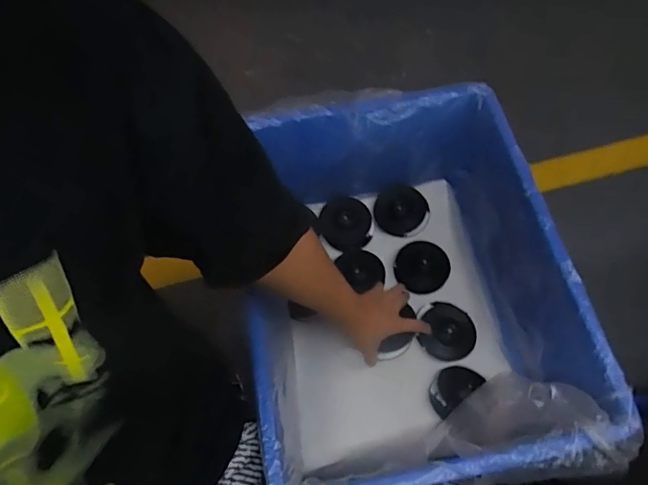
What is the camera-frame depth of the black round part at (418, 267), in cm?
81.7
